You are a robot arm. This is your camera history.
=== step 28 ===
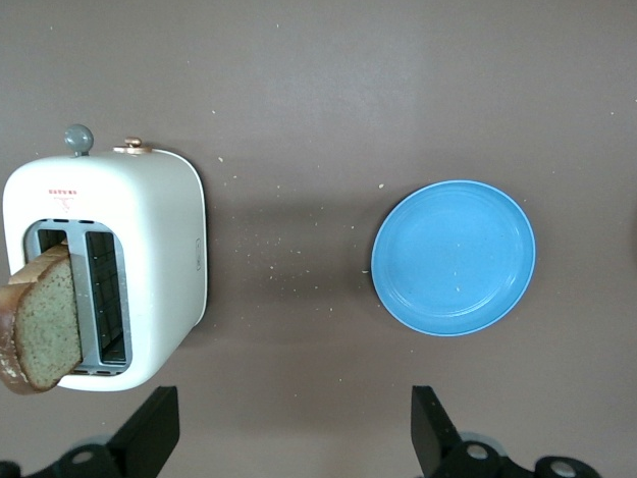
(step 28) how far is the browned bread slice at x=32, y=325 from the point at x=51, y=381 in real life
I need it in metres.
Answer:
0.06 m
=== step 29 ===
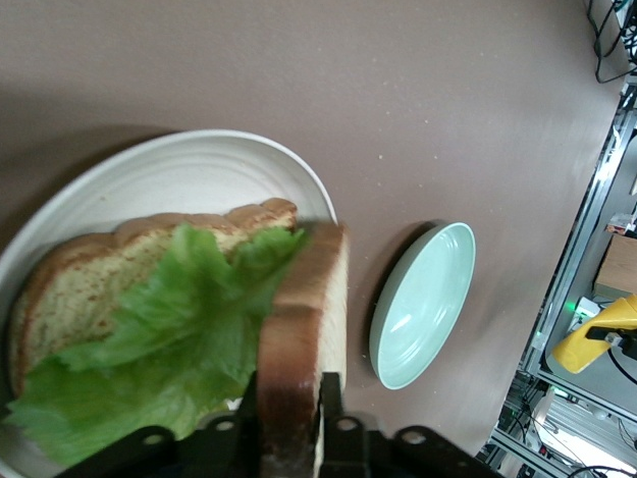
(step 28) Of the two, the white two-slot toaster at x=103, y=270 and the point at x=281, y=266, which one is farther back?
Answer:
the point at x=281, y=266
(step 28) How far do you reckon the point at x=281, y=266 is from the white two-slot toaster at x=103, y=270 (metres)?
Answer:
0.21 m
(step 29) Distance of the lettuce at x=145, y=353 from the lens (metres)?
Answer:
0.17 m
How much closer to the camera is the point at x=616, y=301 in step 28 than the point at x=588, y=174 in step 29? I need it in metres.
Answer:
0.66 m
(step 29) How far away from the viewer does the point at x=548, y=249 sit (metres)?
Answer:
1.08 m
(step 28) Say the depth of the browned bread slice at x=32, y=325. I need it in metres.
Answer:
0.30 m
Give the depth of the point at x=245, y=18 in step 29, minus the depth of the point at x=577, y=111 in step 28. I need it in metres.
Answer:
-0.25 m
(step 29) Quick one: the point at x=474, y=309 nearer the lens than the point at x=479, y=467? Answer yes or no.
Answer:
no
